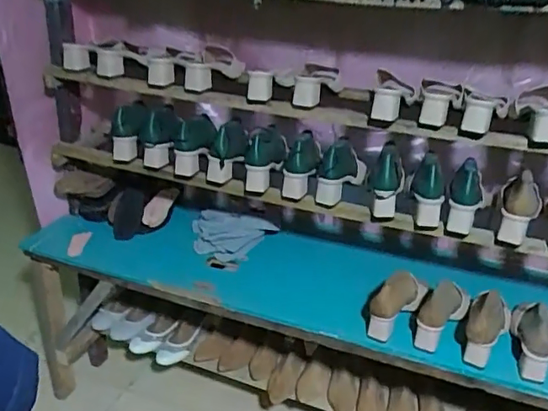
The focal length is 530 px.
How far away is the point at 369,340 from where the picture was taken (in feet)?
3.831

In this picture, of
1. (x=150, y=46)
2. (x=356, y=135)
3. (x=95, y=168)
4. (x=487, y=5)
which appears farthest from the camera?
(x=95, y=168)

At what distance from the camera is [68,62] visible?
1.361 m

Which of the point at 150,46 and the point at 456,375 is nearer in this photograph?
the point at 456,375

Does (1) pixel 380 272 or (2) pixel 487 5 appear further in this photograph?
(1) pixel 380 272

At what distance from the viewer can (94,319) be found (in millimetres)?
1745

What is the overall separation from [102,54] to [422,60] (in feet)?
2.486

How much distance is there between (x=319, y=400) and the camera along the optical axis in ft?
4.827

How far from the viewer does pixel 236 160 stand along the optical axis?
4.022 feet

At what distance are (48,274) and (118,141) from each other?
475 mm

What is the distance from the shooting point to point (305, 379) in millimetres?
1523

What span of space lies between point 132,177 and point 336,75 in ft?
2.271

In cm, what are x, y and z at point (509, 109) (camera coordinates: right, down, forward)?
(49.6, -20.1, 111.0)

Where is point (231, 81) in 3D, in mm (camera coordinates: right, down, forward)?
(-101, -300, 1287)

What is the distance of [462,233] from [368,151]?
0.386 meters

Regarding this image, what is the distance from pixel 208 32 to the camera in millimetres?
1297

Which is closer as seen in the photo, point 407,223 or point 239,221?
point 407,223

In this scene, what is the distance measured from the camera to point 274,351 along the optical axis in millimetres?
1621

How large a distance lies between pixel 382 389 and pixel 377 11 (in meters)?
1.033

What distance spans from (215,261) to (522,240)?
0.755m

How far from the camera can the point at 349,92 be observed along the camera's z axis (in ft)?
4.093

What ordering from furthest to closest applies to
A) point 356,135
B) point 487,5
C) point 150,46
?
point 150,46 > point 356,135 > point 487,5

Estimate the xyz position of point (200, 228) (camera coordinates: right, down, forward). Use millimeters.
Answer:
(-206, 65, 1507)
